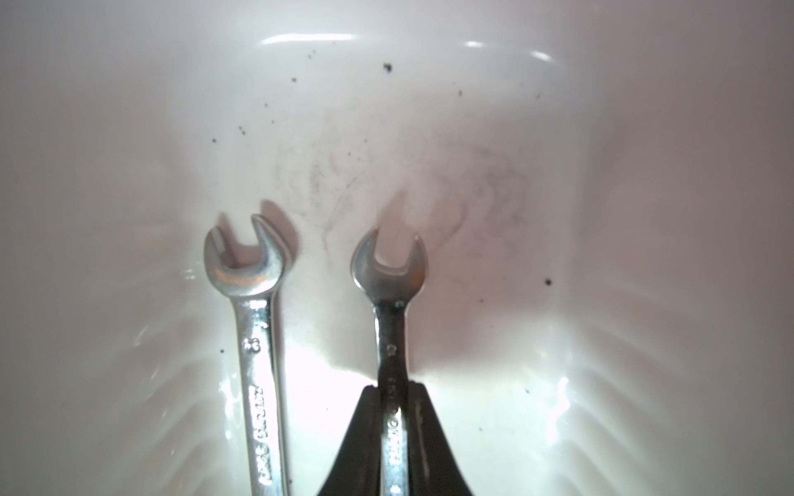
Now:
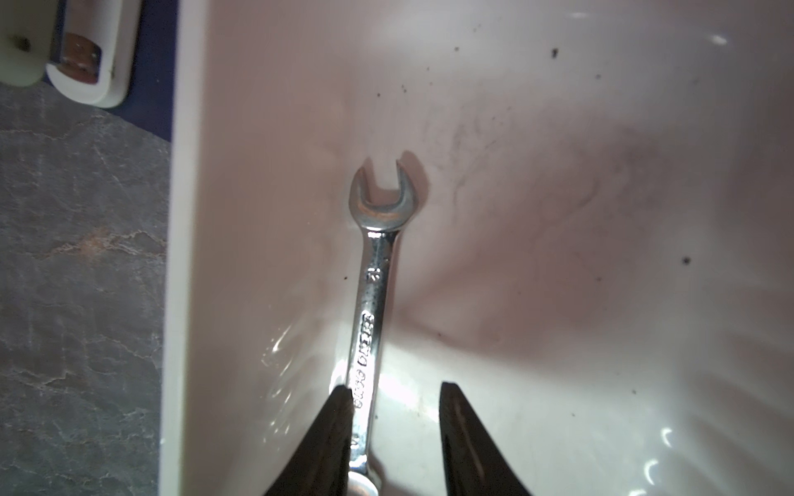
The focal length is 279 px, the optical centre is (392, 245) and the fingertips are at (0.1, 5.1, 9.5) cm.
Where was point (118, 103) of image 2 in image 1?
out of view
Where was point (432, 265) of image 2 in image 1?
[317, 316]
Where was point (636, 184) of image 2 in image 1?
[501, 204]
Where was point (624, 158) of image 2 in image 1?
[485, 180]
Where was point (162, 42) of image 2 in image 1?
out of view
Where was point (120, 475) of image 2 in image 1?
out of view
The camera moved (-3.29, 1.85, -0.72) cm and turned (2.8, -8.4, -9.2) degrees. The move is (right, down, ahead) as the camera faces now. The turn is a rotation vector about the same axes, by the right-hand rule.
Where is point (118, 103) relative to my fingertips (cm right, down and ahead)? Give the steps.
In image 1: out of view, so can't triangulate
Depth ≈ 11.4 cm
Right of the camera ≈ -11.2 cm
Down from the camera ≈ -5.5 cm
Offset = (right, down, depth) - fingertips = (-11.2, -5.5, 11.4) - (0.1, 5.1, 9.5) = (-11.3, -10.6, 1.9) cm
Between the fingers? no
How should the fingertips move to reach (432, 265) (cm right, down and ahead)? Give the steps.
In image 1: (317, 316)
Lens distortion: small
With the camera's turn undone = (317, 316) rotated by (-2.8, 8.4, 9.2) degrees = (348, 319)
Parallax in x = 348 - 432 = -84 px
Pixels from centre = 348 - 392 = -44 px
Depth = (focal length × move right - pixels from centre × move ahead) / parallax = (279 × (-3.29) - (-44) × (-0.72)) / (-84) = (-917.91 - 31.68) / (-84) = -949.59 / (-84) = 11.3 cm
Right of the camera = (x - centre x) × depth / focal length = (432 - 392) × 11.3 / 279 = 1.6 cm
Down from the camera = (y - centre y) × depth / focal length = (265 - 245) × 11.3 / 279 = 0.8 cm
Offset = (right, down, depth) - fingertips = (1.6, 0.8, 11.3) - (0.1, 5.1, 9.5) = (1.5, -4.3, 1.8) cm
Between the fingers? no
